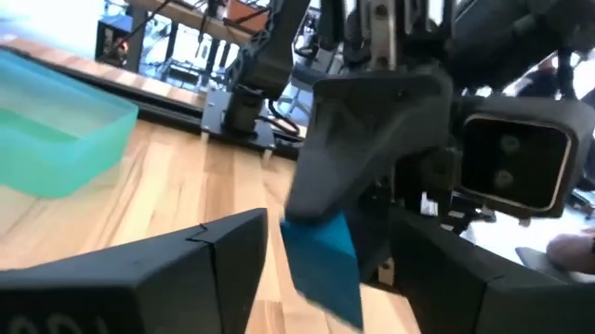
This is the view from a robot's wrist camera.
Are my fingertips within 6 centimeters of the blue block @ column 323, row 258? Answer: Yes.
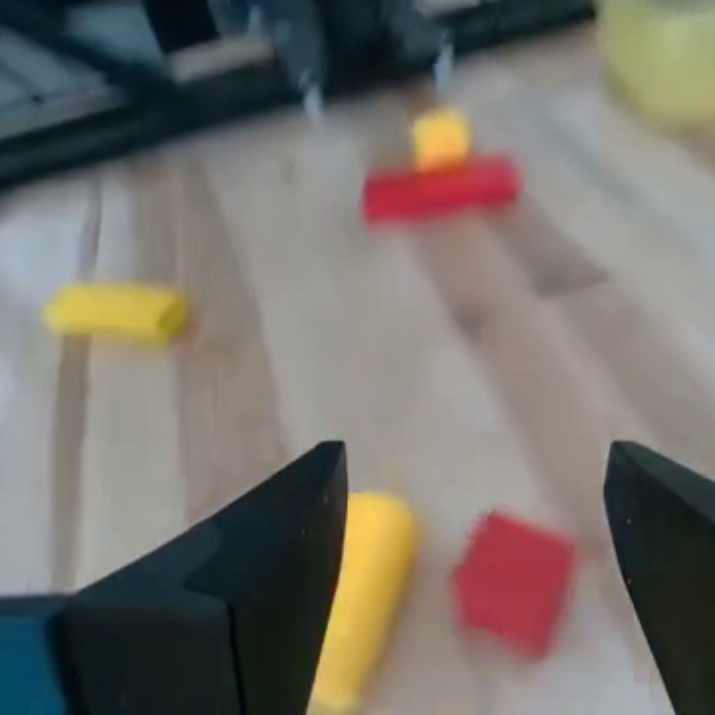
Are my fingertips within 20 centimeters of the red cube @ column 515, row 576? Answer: Yes.
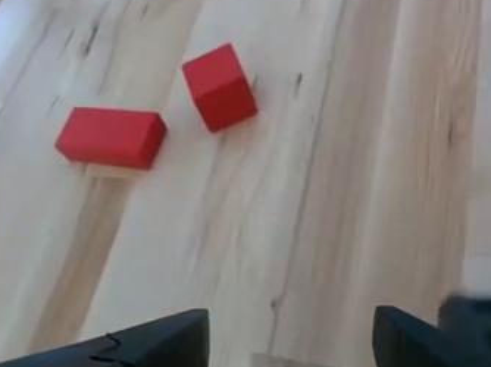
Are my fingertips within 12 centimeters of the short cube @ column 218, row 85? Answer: No.
